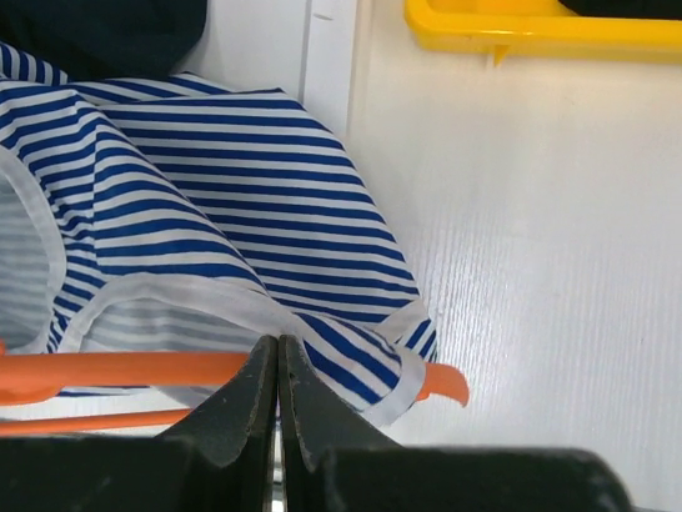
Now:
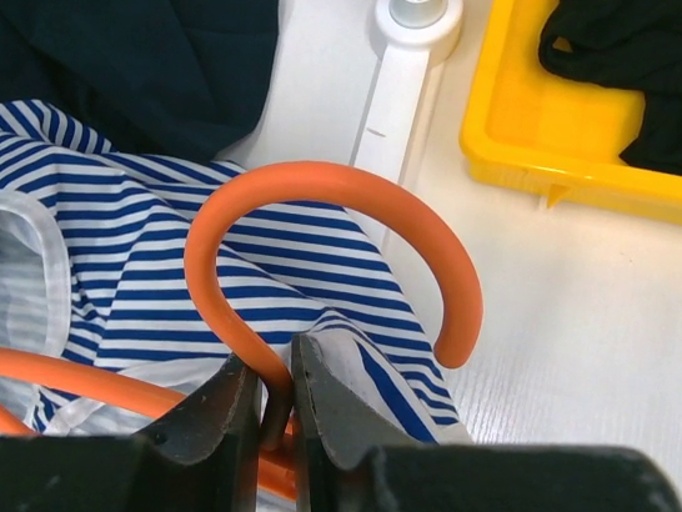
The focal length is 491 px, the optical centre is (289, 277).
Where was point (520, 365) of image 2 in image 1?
[482, 217]
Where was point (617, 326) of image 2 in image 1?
[564, 167]
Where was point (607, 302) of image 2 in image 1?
[554, 147]
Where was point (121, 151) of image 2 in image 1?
[78, 80]
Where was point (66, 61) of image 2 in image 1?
out of view
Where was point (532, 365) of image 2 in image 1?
[493, 215]
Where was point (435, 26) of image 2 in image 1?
out of view
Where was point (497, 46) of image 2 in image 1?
out of view
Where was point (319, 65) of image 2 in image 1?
out of view
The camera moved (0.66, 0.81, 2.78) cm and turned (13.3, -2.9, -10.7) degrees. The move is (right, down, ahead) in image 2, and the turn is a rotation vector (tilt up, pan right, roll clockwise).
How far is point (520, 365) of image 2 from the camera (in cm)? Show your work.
In image 1: (482, 217)
Lens distortion: small
With the camera's turn undone = (482, 217) rotated by (-13.3, 2.9, 10.7) degrees = (510, 371)
Shift in x = 510 - 520 = -10 px
Pixels from centre = 510 - 289 = 221 px
Depth = (focal length * move right - pixels from centre * move ahead) / shift = (491 * 0.66 - 221 * 2.78) / (-10) = (324.06 - 614.38) / (-10) = -290.32 / (-10) = 29.0 cm
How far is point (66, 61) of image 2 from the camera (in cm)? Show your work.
In image 1: out of view, so can't triangulate
Depth by eye ~ 32.5 cm
